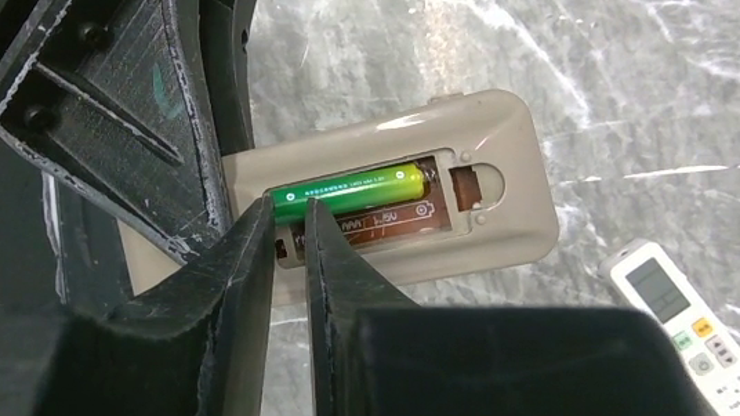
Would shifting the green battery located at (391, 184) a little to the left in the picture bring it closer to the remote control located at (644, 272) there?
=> No.
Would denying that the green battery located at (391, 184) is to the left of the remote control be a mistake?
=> Yes.
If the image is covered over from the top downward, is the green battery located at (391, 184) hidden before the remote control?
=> Yes.
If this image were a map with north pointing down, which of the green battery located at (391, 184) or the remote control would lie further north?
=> The remote control.
